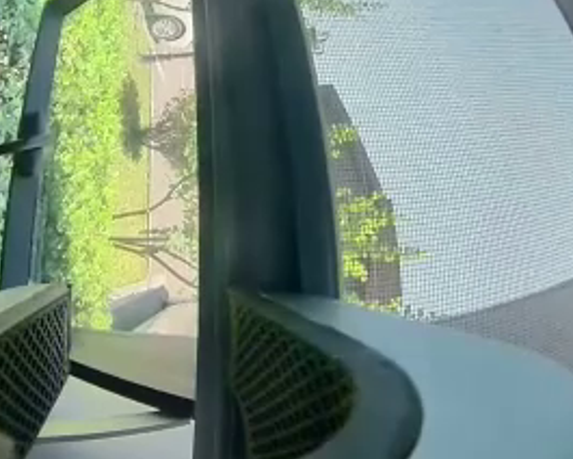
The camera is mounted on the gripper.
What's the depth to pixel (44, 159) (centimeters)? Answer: 44.0
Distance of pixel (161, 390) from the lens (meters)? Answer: 0.307
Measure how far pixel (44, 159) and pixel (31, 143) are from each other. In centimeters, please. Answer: 3.9
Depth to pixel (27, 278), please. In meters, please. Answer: 0.416
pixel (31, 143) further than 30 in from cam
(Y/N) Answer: N
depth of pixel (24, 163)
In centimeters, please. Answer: 41.4
